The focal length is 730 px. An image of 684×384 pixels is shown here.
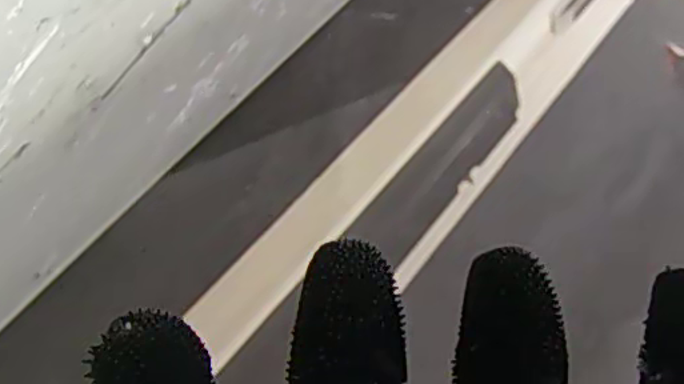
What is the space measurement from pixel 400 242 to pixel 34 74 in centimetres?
29.3

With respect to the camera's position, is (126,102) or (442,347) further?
(442,347)

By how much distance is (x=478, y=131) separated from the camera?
618 mm

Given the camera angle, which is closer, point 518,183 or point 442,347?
point 442,347

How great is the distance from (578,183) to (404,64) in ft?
0.589

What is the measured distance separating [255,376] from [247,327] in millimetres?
33

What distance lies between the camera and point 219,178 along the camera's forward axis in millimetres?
537

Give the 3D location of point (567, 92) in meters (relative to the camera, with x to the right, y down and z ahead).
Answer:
(0.210, -0.094, 0.667)

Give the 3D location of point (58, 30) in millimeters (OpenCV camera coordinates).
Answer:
(-103, -59, 317)

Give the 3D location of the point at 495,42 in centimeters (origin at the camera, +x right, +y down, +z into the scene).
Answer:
(14.0, -13.5, 66.6)

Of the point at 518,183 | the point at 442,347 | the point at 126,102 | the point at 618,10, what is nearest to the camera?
the point at 126,102

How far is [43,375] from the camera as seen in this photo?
45.4 centimetres

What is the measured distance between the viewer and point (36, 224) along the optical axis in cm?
41.3

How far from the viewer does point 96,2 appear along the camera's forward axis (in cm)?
32.6

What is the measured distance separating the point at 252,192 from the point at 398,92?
153mm

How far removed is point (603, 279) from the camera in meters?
0.586

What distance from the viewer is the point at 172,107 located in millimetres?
462

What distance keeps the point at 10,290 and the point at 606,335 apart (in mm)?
413

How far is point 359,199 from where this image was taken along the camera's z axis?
560 millimetres

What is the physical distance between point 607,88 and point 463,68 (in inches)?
5.99

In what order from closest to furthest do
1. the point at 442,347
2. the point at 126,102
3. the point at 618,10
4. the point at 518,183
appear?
the point at 126,102 < the point at 442,347 < the point at 518,183 < the point at 618,10

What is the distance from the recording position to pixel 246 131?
55.8 cm

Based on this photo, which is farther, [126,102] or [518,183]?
[518,183]
